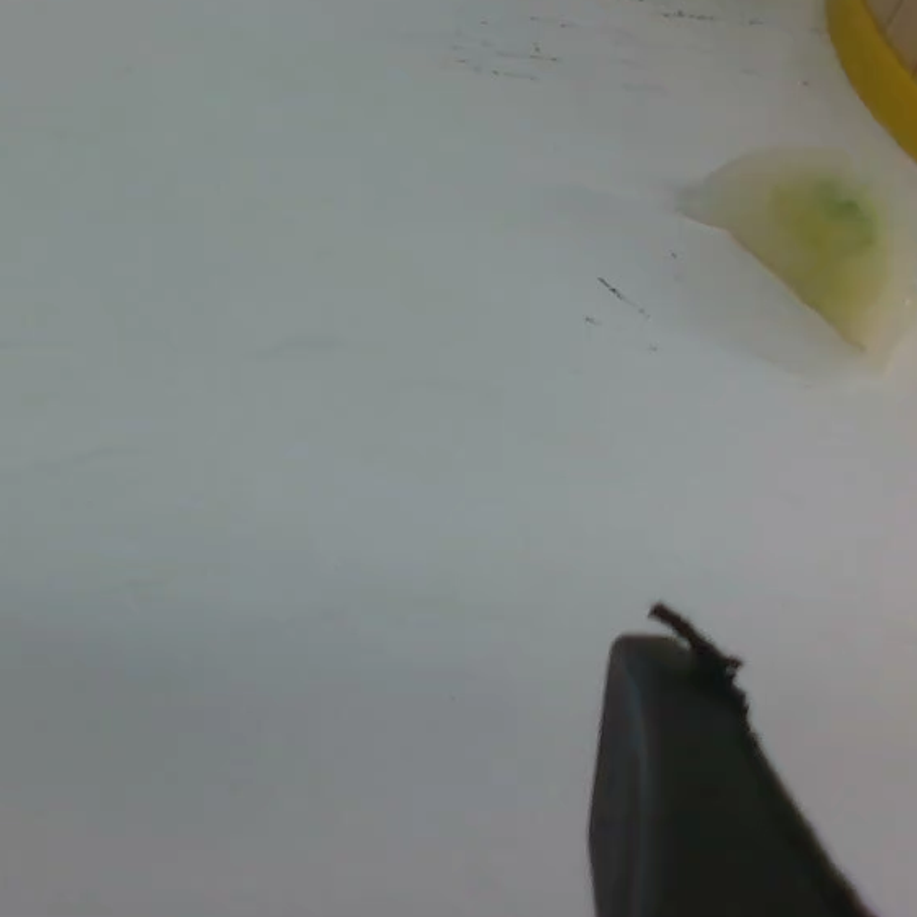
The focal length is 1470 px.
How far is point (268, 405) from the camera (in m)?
0.278
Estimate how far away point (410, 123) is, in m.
0.352
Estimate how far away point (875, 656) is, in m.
0.261
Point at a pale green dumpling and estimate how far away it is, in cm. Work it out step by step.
Position in the image: (788, 201)
Endpoints: (736, 160), (915, 304)
Size in the image = sqrt((915 - 736)**2 + (304 - 160)**2) = 230 px
True size ~ 5.6 cm
Distance from the camera = focal length * true size / size in the image = 1470 * 5.6 / 230 = 35.8 cm
